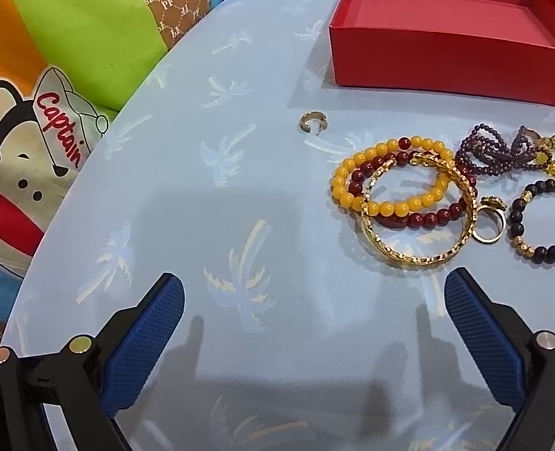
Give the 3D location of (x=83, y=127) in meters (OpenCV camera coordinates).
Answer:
(-0.203, -0.092, 0.290)

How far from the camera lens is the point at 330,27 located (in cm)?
19.0

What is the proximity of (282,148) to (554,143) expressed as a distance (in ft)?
0.61

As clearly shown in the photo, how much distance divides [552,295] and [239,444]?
6.22 inches

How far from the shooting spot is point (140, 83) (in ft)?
1.02

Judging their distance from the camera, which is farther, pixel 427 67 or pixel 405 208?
pixel 427 67

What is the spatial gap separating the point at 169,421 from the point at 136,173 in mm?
164

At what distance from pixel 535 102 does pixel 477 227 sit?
0.13m

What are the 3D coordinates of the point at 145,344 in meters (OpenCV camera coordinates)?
(-0.040, 0.037, 0.090)

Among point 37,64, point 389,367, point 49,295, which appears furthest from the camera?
point 37,64

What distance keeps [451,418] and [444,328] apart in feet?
0.14

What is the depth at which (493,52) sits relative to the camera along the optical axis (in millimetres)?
164

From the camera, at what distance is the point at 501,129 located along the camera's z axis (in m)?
0.18

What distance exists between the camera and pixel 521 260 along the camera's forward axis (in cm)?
13.3

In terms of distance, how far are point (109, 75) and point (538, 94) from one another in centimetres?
38.7

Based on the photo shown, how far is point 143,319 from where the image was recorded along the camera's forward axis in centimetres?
9.0

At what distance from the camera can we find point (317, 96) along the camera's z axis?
22.8 centimetres

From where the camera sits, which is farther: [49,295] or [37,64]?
[37,64]

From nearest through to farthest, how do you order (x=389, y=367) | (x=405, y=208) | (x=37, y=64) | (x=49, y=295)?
(x=389, y=367) → (x=405, y=208) → (x=49, y=295) → (x=37, y=64)

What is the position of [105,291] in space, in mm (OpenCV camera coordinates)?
(-101, 41, 173)

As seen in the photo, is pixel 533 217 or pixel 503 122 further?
pixel 503 122

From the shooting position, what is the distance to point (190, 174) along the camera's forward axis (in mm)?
209

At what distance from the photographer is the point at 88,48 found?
0.25m
